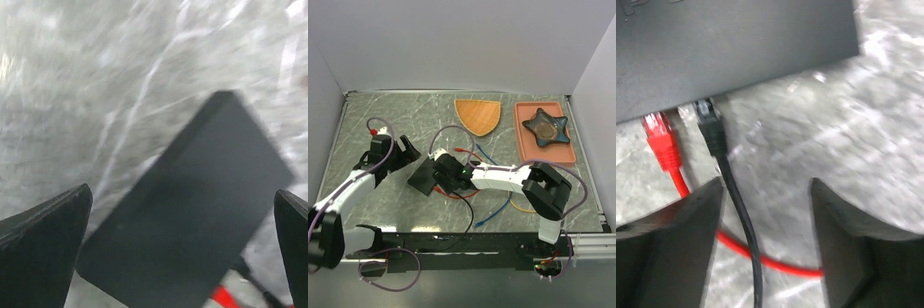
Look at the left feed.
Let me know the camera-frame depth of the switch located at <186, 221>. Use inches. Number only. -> 9.0
